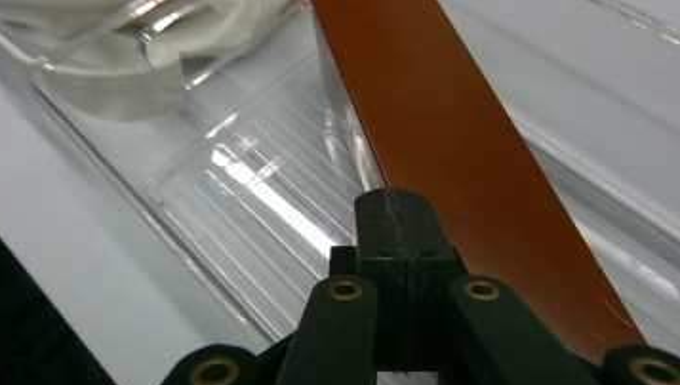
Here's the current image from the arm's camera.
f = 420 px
Based on this photo, what's the distance between the spot at pixel (x=214, y=202) and the ribbed tray floor @ (x=239, y=197)? about 1.2 cm
How far off is the ribbed tray floor @ (x=239, y=197) from whoever took this picture? about 19.4 cm
Let me know whether the spot at pixel (x=128, y=241) is farther from the camera than 12 cm. yes
